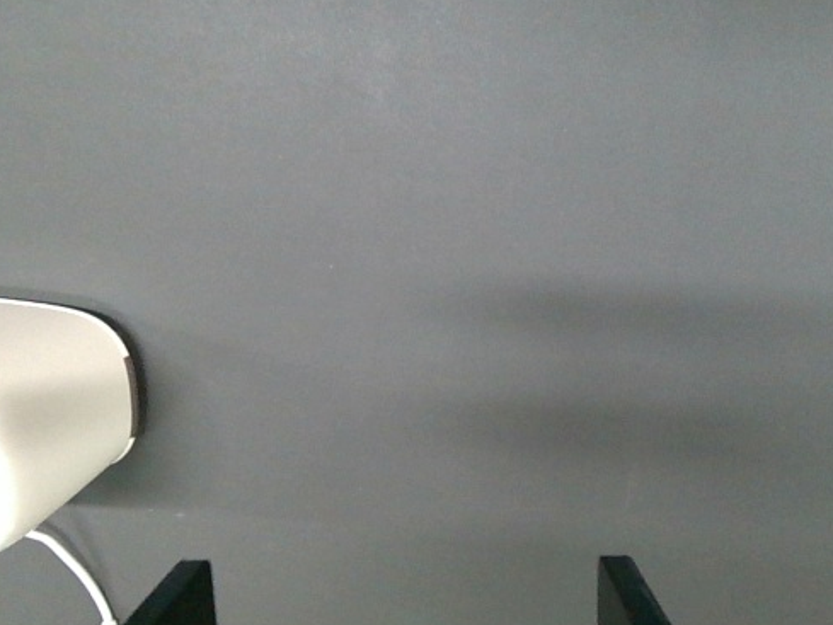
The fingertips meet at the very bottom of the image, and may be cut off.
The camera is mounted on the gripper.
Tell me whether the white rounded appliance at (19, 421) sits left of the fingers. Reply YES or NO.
YES.
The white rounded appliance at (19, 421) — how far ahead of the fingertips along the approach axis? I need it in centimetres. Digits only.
22.6
